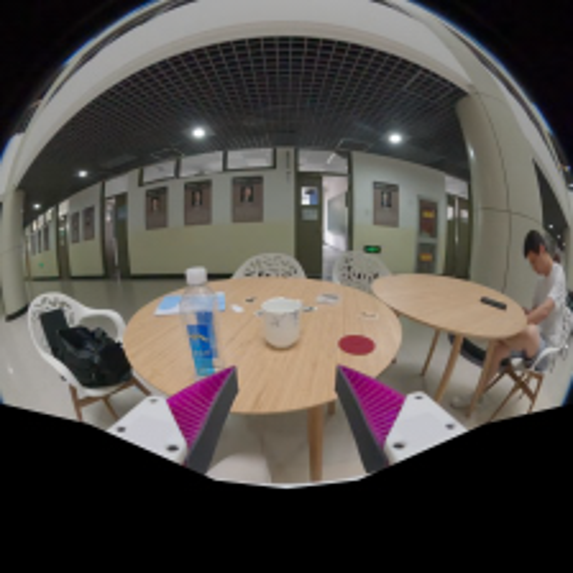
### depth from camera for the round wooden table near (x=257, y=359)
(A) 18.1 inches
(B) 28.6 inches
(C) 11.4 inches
(A)

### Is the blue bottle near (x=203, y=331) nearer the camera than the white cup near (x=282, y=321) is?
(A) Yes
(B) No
(A)

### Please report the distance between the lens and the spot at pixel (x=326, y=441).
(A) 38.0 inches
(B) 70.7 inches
(A)

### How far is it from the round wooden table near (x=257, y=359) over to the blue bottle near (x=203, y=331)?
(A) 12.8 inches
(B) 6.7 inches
(B)

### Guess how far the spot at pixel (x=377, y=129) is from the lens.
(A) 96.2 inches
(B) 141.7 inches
(A)

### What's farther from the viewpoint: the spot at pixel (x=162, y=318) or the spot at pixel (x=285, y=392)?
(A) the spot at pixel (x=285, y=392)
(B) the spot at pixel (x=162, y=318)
(B)

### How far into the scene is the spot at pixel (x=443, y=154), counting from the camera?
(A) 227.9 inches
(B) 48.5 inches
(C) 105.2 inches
(C)

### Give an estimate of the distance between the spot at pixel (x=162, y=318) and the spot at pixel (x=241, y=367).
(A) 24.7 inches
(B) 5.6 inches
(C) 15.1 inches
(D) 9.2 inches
(C)

